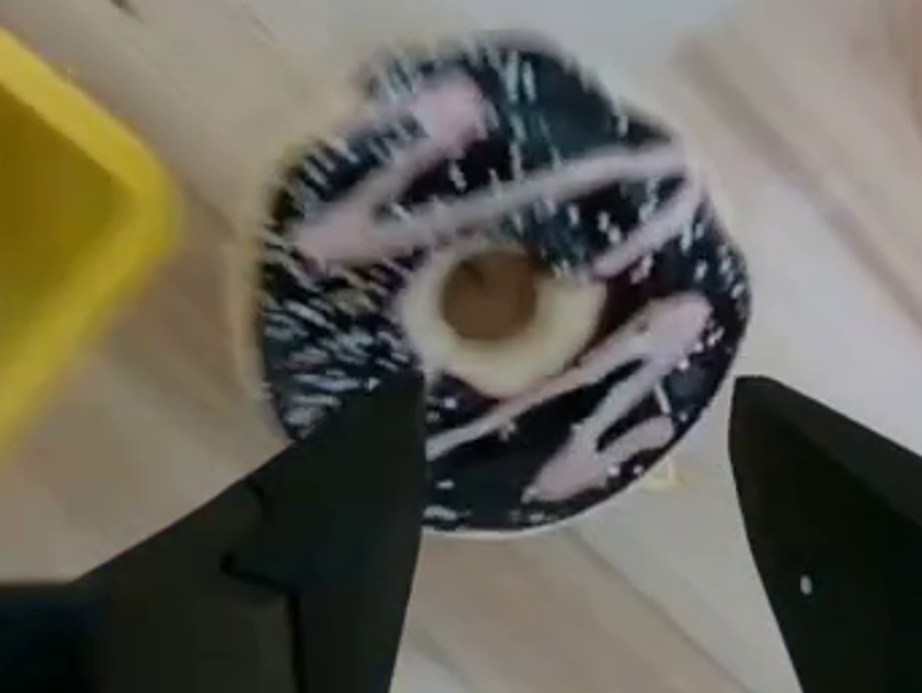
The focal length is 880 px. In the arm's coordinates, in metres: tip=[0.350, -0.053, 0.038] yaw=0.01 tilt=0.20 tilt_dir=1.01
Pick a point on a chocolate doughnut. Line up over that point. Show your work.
Chocolate doughnut: at (489, 157)
Spot straight below the gripper: (548, 344)
Gap right in the picture: about -0.010 m
Gap up in the picture: about 0.029 m
Picture right, in the arm's axes = (cos(yaw), sin(yaw)) = (cos(0.01), sin(0.01)) = (1.000, 0.010)
Picture up, in the arm's axes = (-sin(yaw), cos(yaw)) = (-0.010, 1.000)
Move = gap right * picture right + gap up * picture up = -0.010 * (1.000, 0.010) + 0.029 * (-0.010, 1.000) = (-0.010, 0.029) m
New position = tip + move = (0.350, -0.053) + (-0.010, 0.029) = (0.340, -0.024) m
Distance to move = sqrt((-0.010)^2 + 0.029^2) = 0.031 m
Already lined up (within 0.02 m)? 0.031 >= 0.02, so no
